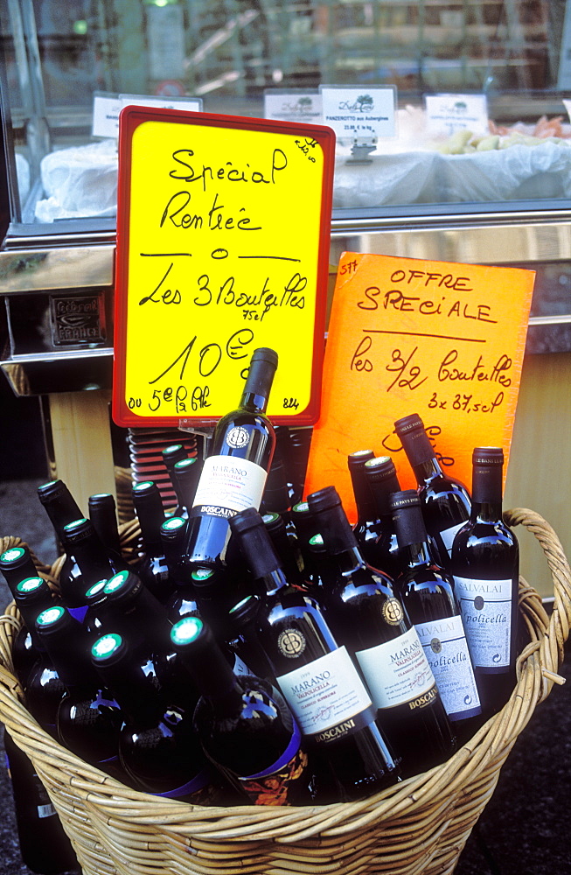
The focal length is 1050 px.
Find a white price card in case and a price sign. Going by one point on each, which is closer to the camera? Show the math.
White price card in case: pixel (359, 111), depth ≈ 157.0 cm
Price sign: pixel (218, 264), depth ≈ 101.2 cm
Depths: 101.2 < 157.0
Closer: price sign
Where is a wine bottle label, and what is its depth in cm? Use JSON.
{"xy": [450, 665], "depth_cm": 90.2}
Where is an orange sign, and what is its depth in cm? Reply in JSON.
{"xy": [418, 362], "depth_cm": 108.2}
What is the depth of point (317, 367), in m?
1.056
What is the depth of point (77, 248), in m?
1.141
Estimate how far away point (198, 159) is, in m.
0.990
